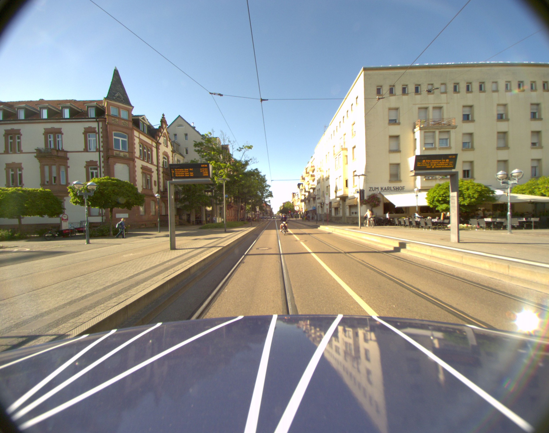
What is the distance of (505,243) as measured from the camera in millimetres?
8555

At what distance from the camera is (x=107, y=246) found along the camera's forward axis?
1187cm

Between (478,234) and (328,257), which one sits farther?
(478,234)

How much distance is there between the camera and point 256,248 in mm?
9938

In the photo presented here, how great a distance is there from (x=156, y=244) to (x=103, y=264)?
5.30 metres

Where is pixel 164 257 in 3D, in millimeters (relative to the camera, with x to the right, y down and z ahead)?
(-4079, 1414, 7055)

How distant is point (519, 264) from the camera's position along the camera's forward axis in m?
4.74

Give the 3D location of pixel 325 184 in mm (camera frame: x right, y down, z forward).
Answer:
(10625, -7257, 41110)

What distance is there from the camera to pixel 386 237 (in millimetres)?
10772

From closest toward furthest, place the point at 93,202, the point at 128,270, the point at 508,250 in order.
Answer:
1. the point at 128,270
2. the point at 508,250
3. the point at 93,202

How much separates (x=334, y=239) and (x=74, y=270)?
1238cm

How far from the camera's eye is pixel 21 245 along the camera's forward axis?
12.8 metres

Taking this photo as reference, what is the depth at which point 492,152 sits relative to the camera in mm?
22593

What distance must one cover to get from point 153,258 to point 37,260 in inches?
232

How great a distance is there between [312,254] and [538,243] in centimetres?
1015

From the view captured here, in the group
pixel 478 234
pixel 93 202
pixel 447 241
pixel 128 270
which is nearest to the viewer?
pixel 128 270

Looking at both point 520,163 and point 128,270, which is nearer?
point 128,270

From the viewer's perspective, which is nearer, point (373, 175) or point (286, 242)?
point (286, 242)

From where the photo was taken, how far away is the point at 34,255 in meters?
9.27

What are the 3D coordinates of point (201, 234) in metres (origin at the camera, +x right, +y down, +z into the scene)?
(-6.53, 1.36, 16.88)

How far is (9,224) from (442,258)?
4119cm

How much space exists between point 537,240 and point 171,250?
17.4 meters

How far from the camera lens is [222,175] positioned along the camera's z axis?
72.4 feet
